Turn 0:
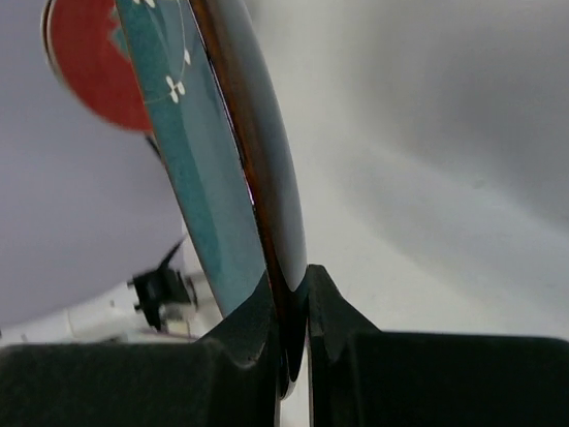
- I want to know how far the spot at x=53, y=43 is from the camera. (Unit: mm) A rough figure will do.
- roughly 472mm
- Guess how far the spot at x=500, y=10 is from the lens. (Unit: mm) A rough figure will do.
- roughly 225mm
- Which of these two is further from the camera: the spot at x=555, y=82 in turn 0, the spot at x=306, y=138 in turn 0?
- the spot at x=306, y=138 in turn 0
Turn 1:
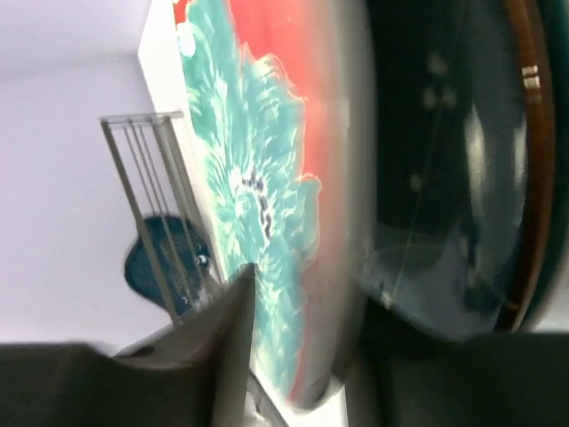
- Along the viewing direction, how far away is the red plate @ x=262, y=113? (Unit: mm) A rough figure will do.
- roughly 115mm
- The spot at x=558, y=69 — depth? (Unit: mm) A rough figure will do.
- roughly 98mm
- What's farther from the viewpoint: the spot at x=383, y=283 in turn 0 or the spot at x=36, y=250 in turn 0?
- the spot at x=36, y=250 in turn 0
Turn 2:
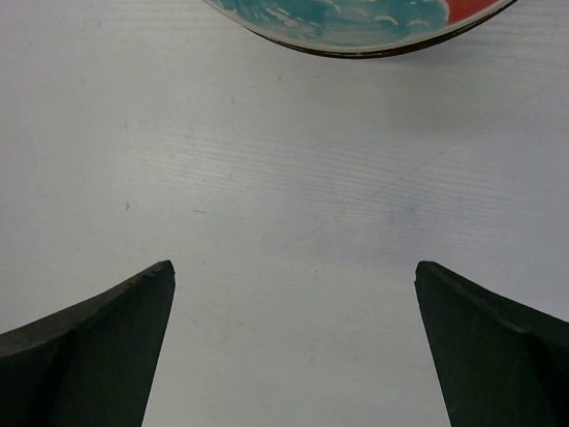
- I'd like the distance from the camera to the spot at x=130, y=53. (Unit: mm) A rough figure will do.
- roughly 271mm
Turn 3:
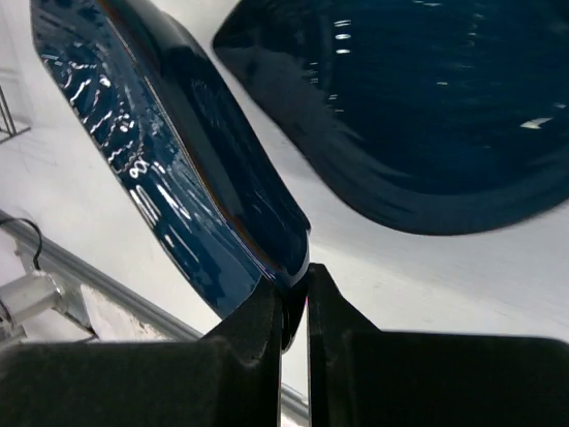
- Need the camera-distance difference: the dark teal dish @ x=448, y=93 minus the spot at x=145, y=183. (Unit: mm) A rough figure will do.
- roughly 52mm
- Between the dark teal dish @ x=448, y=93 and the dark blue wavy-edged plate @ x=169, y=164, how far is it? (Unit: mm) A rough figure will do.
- roughly 135mm
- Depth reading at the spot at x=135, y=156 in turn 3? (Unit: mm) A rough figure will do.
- roughly 135mm
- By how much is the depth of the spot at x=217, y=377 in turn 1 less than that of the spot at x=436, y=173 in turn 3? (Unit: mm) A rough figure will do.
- 140mm
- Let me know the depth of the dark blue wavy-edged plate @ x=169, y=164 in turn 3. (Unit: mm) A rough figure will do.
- roughly 128mm
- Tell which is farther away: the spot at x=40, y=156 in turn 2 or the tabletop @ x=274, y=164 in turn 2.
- the spot at x=40, y=156 in turn 2
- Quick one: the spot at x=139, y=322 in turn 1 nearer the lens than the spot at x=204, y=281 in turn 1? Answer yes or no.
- no
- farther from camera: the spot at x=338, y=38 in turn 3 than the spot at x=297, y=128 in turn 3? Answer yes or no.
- no
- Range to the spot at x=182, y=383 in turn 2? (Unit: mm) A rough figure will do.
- roughly 379mm
